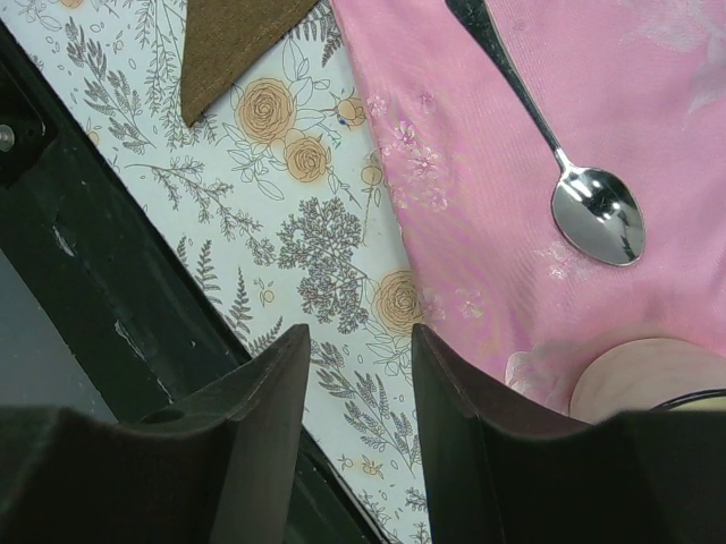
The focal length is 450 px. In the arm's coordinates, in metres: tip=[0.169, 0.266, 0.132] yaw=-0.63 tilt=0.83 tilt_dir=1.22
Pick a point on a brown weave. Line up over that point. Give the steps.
Brown weave: at (230, 33)
Where the gripper would land: (413, 298)
Gap right in the picture ≈ -0.115 m
Gap up in the picture ≈ 0.156 m
Picture right, in the arm's axes = (cos(yaw), sin(yaw)) = (cos(-0.63), sin(-0.63)) = (0.808, -0.589)
Picture up, in the arm's axes = (-sin(yaw), cos(yaw)) = (0.589, 0.808)
Move = gap right × picture right + gap up × picture up = -0.115 × (0.808, -0.589) + 0.156 × (0.589, 0.808) = (-0.001, 0.194) m
Target = tip + move = (0.169, 0.266) + (-0.001, 0.194) = (0.168, 0.460) m
Distance to move = √((-0.001)² + 0.194²) = 0.194 m
Lined up before moving (within 0.02 m)? 0.194 ≥ 0.02, so no
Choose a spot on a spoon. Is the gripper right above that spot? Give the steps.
Spoon: at (596, 212)
Where the gripper would land: (413, 298)
Gap right in the picture ≈ 0.089 m
Gap up in the picture ≈ 0.045 m
Picture right, in the arm's axes = (cos(yaw), sin(yaw)) = (cos(-0.63), sin(-0.63)) = (0.808, -0.589)
Picture up, in the arm's axes = (-sin(yaw), cos(yaw)) = (0.589, 0.808)
Move = gap right × picture right + gap up × picture up = 0.089 × (0.808, -0.589) + 0.045 × (0.589, 0.808) = (0.098, -0.016) m
Target = tip + move = (0.169, 0.266) + (0.098, -0.016) = (0.267, 0.250) m
Distance to move = √(0.098² + (-0.016)²) = 0.099 m
Lined up (within 0.02 m)? 0.099 ≥ 0.02, so no
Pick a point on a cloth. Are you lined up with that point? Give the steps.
Cloth: at (624, 76)
Where the gripper would land: (413, 298)
Gap right in the picture ≈ 0.101 m
Gap up in the picture ≈ 0.112 m
Picture right, in the arm's axes = (cos(yaw), sin(yaw)) = (cos(-0.63), sin(-0.63)) = (0.808, -0.589)
Picture up, in the arm's axes = (-sin(yaw), cos(yaw)) = (0.589, 0.808)
Move = gap right × picture right + gap up × picture up = 0.101 × (0.808, -0.589) + 0.112 × (0.589, 0.808) = (0.148, 0.031) m
Target = tip + move = (0.169, 0.266) + (0.148, 0.031) = (0.317, 0.297) m
Distance to move = √(0.148² + 0.031²) = 0.151 m
Lined up (within 0.02 m)? 0.151 ≥ 0.02, so no
